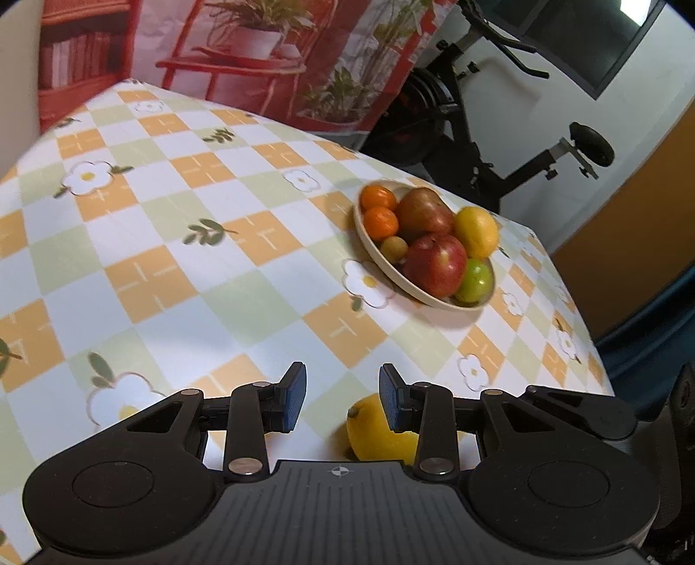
Report the depth value at the checked tablecloth at (183, 270). Reply in plain English. Answer: Looks like 22.3 cm.
the depth at the spot at pixel (218, 220)? Reply in plain English. Answer: Somewhere near 26.7 cm.
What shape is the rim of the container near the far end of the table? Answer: The rim is round.
Could you tell me how far apart the checked tablecloth at (183, 270) and the spot at pixel (380, 193) really are? Reply in plain English. Answer: approx 22.1 cm
For this photo, is the spot at pixel (418, 190) or the spot at pixel (540, 268) closer to the camera? Reply in plain English. Answer: It's the spot at pixel (418, 190).
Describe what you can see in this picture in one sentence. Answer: A black gripper is over a yellow fruit on a table with a checked floral tablecloth, with a bowl of mixed fruit further back and an exercise bike behind the table.
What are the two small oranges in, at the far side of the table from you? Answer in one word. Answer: Bowl
